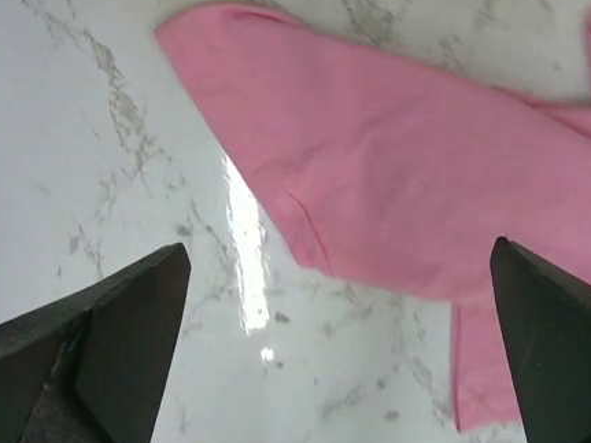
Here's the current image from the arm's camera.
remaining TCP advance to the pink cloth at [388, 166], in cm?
14.9
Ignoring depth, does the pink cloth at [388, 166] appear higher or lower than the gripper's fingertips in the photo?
higher
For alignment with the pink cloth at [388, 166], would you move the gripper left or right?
right
